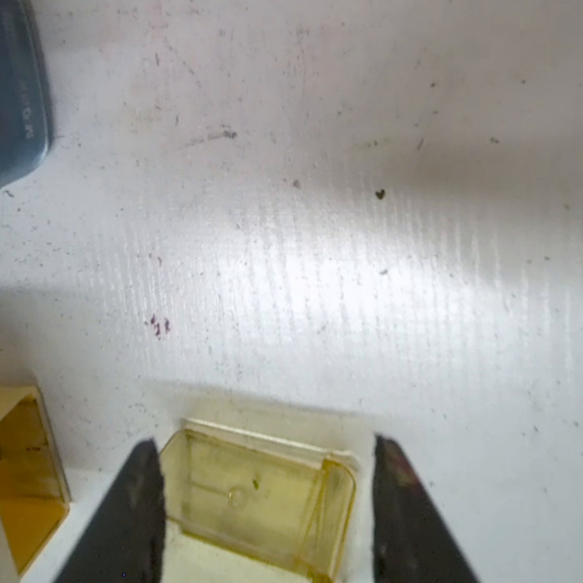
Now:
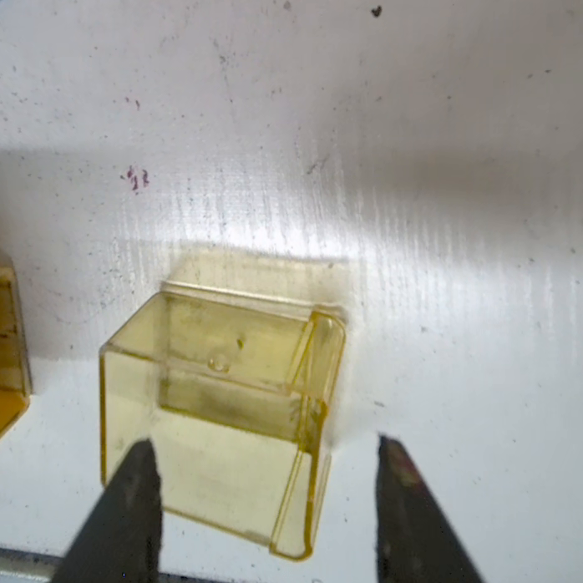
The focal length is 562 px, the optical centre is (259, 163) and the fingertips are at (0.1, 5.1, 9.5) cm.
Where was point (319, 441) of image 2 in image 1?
[332, 578]
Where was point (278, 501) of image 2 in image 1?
out of view
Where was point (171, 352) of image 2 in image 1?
[192, 483]
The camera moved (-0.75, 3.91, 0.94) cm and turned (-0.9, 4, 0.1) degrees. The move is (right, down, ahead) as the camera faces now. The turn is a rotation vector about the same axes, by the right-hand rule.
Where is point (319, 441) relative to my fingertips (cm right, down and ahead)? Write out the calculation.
Same point in image 1: (332, 578)
Lens distortion: small
Corrected for the turn = (332, 578) rotated by (0.9, -4, -0.1) degrees = (293, 562)
Parallax in y = 562 - 441 = 121 px
Pixels from centre = 562 - 163 = 399 px
Depth = (focal length * move down - pixels from centre * move ahead) / parallax = (562 * 3.91 - 399 * 0.94) / 121 = (2197.42 - 375.06) / 121 = 1822.36 / 121 = 15.1 cm
Right of the camera ≈ 1.6 cm
Down from the camera ≈ 6.9 cm
Offset = (right, down, depth) - fingertips = (1.6, 6.9, 15.1) - (0.1, 5.1, 9.5) = (1.5, 1.8, 5.6) cm
Between the fingers? no
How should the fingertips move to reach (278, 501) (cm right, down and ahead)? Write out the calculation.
Same point in image 1: out of view, so can't triangulate
Depth ≈ 14.7 cm
Right of the camera ≈ 0.5 cm
Down from the camera ≈ 8.3 cm
Offset = (right, down, depth) - fingertips = (0.5, 8.3, 14.7) - (0.1, 5.1, 9.5) = (0.4, 3.2, 5.2) cm
Between the fingers? no
